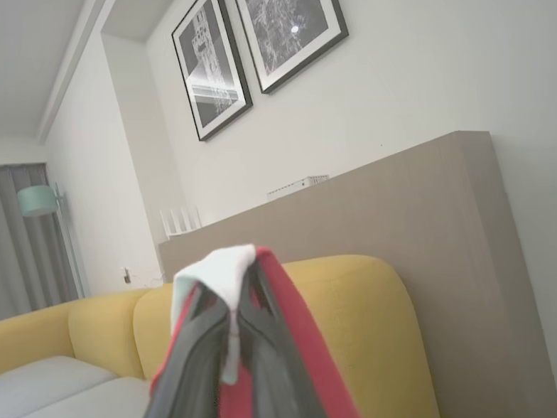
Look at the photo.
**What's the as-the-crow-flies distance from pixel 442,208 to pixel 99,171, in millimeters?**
Around 2107 mm.

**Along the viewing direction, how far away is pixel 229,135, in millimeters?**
Around 1705 mm.

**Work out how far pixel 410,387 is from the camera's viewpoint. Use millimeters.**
Around 777 mm.

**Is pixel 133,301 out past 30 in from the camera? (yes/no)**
Yes.

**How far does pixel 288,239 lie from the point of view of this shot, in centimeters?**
Around 118.0 cm.

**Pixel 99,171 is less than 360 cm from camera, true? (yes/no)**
Yes.

